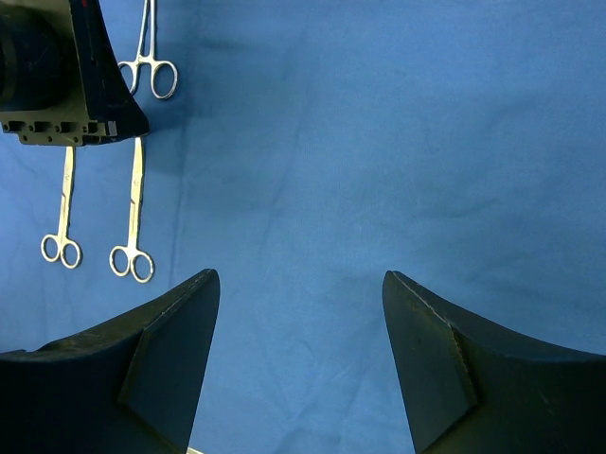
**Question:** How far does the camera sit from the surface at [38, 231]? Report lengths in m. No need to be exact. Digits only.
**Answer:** 0.38

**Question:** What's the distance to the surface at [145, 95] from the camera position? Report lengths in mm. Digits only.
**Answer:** 318

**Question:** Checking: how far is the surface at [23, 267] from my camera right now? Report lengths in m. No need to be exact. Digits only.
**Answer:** 0.40

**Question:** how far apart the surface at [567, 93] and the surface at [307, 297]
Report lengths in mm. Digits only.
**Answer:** 207

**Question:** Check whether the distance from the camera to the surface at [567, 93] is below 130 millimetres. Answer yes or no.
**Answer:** No

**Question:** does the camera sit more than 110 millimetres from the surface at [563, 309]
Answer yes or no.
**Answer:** Yes

